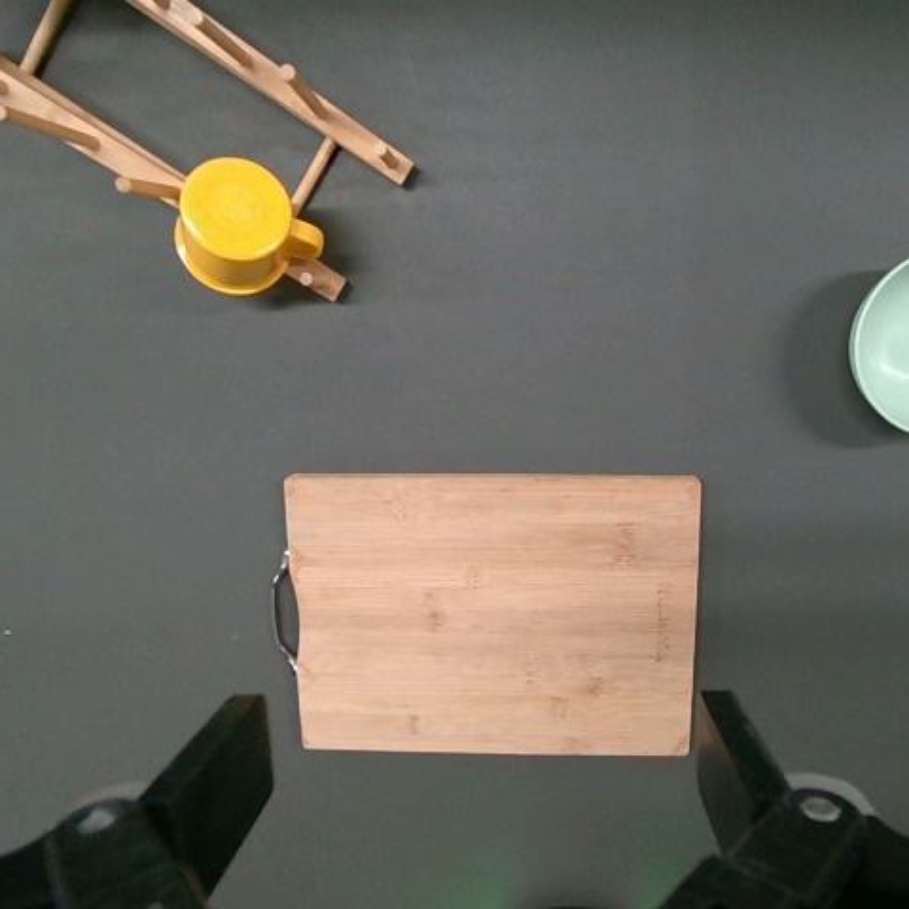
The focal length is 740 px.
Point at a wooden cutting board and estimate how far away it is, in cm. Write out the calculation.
Position in the image: (485, 614)
Opposite edges: (300, 615), (694, 615)
Apparent size = 694 - 300 = 394 px
Actual size: about 32.3 cm
Depth = focal length * actual size / apparent size = 740 * 32.3 / 394 = 60.7 cm
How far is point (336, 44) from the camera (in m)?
0.539
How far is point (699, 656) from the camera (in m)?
0.611
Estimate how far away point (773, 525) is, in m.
0.591
